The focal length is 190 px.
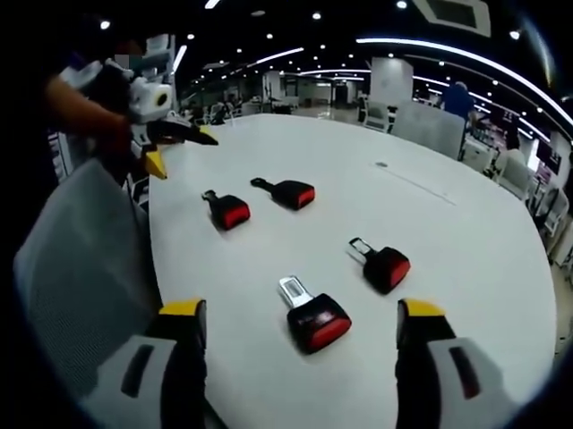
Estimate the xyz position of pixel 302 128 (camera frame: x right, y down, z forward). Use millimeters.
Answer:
(51, -503, 958)

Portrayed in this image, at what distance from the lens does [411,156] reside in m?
0.628

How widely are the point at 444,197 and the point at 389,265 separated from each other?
14.31 inches

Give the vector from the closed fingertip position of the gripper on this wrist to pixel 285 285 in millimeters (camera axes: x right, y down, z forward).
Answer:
(-13, 14, 81)

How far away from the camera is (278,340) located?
0.156 metres

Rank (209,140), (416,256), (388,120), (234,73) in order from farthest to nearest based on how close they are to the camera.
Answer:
1. (234,73)
2. (388,120)
3. (209,140)
4. (416,256)

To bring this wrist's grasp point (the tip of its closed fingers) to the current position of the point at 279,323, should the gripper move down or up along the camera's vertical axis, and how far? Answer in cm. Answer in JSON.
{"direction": "down", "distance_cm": 4.4}

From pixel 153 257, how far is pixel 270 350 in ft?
0.744

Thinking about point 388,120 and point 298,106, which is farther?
point 298,106

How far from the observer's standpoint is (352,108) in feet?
16.943

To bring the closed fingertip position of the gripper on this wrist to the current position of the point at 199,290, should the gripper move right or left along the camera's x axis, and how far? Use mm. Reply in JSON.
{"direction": "left", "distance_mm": 118}

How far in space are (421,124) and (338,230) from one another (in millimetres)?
1039

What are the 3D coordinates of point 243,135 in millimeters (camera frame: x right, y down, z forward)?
(-251, -425, 867)

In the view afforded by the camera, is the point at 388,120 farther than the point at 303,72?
No

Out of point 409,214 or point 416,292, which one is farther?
point 409,214

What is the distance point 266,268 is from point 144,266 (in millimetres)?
201

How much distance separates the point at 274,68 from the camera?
502.2cm

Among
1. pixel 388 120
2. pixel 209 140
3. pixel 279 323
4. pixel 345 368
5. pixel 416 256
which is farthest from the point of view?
pixel 388 120

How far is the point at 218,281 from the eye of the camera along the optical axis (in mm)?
211

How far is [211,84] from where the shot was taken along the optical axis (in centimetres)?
484.8

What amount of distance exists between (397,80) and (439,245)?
229.44 inches

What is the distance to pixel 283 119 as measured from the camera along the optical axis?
1298 mm

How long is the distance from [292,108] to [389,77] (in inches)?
126.77

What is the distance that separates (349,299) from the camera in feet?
0.627

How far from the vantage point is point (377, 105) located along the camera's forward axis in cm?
239.6

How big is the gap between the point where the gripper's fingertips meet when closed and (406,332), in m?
0.077

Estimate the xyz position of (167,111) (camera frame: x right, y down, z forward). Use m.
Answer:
(-0.225, -0.195, 0.244)
